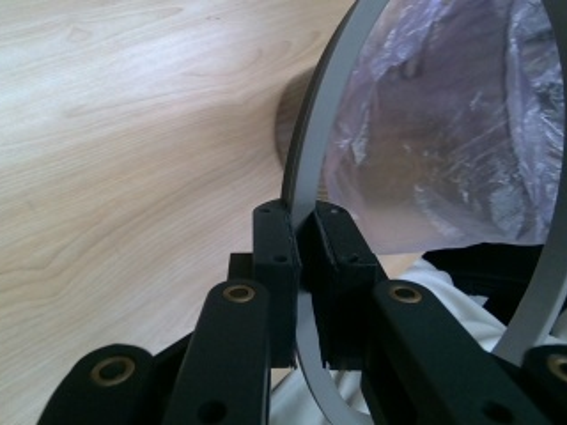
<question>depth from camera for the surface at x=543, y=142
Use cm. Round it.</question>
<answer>Roughly 23 cm</answer>
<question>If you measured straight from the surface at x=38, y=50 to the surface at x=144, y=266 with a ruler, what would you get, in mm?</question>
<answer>Roughly 202 mm</answer>
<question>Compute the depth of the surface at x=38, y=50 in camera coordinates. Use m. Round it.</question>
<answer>Roughly 0.30 m</answer>
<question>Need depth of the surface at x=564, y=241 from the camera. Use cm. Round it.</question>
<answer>Roughly 18 cm</answer>
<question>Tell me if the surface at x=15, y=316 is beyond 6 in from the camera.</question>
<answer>Yes</answer>
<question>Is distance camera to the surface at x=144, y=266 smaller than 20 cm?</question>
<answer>No</answer>
